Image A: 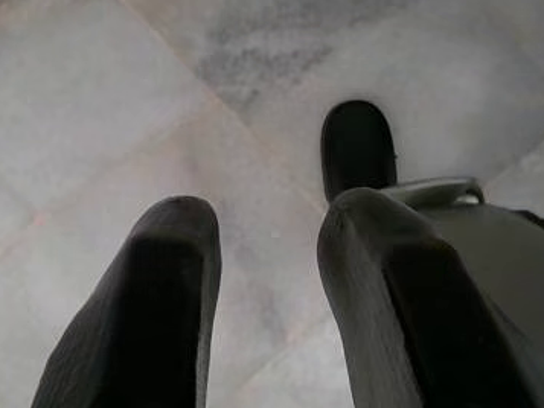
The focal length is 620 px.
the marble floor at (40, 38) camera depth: 64.1cm
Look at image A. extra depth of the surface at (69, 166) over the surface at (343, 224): 57.2cm
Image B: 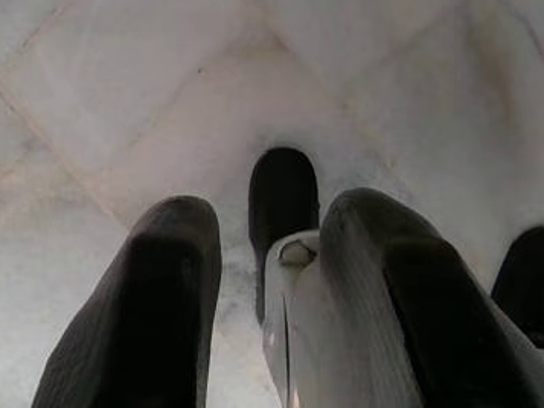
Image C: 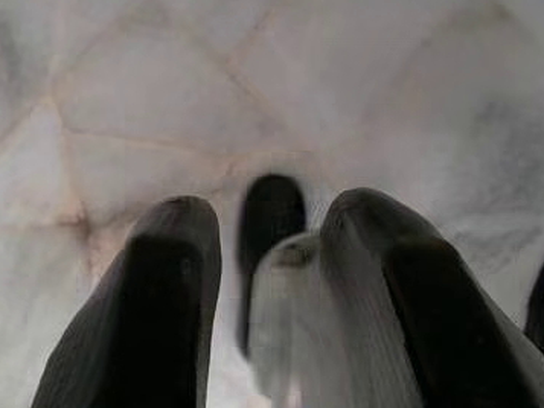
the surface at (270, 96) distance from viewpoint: 65.2cm
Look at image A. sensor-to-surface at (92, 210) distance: 67.0cm
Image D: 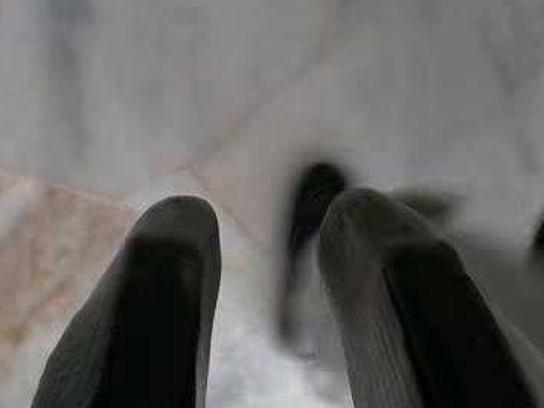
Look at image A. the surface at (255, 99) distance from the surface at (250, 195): 10.1cm
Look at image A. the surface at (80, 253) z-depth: 67.9cm
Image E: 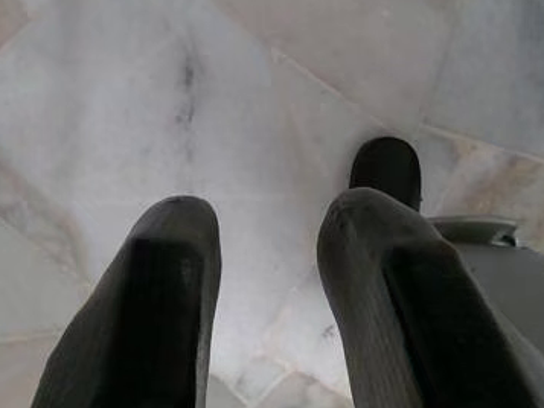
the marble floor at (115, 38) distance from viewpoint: 65.9cm
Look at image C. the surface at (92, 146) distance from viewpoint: 64.0cm
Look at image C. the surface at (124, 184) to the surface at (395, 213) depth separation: 56.0cm
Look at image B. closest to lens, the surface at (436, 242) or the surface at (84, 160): the surface at (436, 242)
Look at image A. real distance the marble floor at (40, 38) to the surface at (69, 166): 14.1cm
